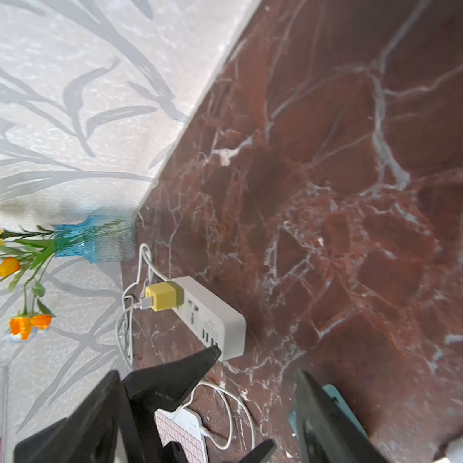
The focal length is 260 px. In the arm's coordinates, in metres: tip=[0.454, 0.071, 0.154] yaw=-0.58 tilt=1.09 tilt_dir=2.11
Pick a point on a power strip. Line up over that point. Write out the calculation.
Power strip: pixel (215, 322)
Going straight down, the gripper lands at: (406, 309)
Error right in the image ≈ -0.183 m
Error up in the image ≈ -0.066 m
Image right, in the arm's axes = (cos(yaw), sin(yaw)) = (cos(-0.58), sin(-0.58)) = (0.836, -0.548)
Image up, in the arm's axes = (-sin(yaw), cos(yaw)) = (0.548, 0.836)
Move = error right · image right + error up · image up = -0.183 · (0.836, -0.548) + (-0.066) · (0.548, 0.836) = (-0.189, 0.045) m
New position = tip + move = (0.454, 0.071) + (-0.189, 0.045) = (0.265, 0.116) m
Length of the move = √((-0.189)² + 0.045²) = 0.194 m
Lined up before moving (within 0.02 m)? 0.194 ≥ 0.02, so no
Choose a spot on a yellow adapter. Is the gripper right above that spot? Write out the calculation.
Yellow adapter: pixel (166, 293)
Going straight down, the gripper lands at: (406, 309)
Error right in the image ≈ -0.266 m
Error up in the image ≈ -0.049 m (as if seen from straight overhead; perspective puts the point's pixel above the landing spot)
Image right, in the arm's axes = (cos(yaw), sin(yaw)) = (cos(-0.58), sin(-0.58)) = (0.836, -0.548)
Image up, in the arm's axes = (-sin(yaw), cos(yaw)) = (0.548, 0.836)
Move = error right · image right + error up · image up = -0.266 · (0.836, -0.548) + (-0.049) · (0.548, 0.836) = (-0.249, 0.105) m
New position = tip + move = (0.454, 0.071) + (-0.249, 0.105) = (0.205, 0.176) m
Length of the move = √((-0.249)² + 0.105²) = 0.270 m
Lined up (within 0.02 m)? 0.270 ≥ 0.02, so no
